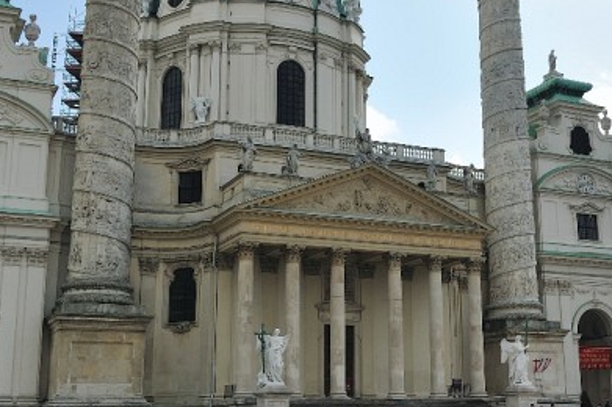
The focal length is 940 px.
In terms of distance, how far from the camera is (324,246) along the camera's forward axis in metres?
39.3

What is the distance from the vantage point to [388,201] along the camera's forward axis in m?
40.9

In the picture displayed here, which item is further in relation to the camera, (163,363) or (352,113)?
(352,113)

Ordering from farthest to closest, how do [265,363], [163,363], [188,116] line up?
[188,116]
[163,363]
[265,363]

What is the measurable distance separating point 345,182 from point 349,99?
1163cm

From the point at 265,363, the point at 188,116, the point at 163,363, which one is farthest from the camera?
the point at 188,116

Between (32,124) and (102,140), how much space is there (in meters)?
3.79

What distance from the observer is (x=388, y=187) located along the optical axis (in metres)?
40.9

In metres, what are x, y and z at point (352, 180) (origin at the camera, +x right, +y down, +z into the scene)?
(2.05, -0.99, 40.38)

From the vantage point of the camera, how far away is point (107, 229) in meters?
37.0

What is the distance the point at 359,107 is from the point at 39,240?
65.8 feet

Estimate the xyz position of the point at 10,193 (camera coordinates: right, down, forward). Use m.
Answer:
(-11.71, -0.43, 38.19)

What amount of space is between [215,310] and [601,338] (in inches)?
866

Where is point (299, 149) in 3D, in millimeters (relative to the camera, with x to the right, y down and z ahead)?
(-265, -2549, 44077)

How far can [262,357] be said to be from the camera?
34.7 metres

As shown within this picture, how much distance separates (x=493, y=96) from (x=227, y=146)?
43.1 feet

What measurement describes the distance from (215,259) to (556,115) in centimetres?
2137

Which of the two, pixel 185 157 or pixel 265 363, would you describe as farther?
pixel 185 157

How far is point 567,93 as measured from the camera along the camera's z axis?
51948 millimetres

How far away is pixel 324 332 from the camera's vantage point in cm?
4261

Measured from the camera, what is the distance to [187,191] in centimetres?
4356

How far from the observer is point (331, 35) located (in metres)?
50.7

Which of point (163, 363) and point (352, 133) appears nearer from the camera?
point (163, 363)
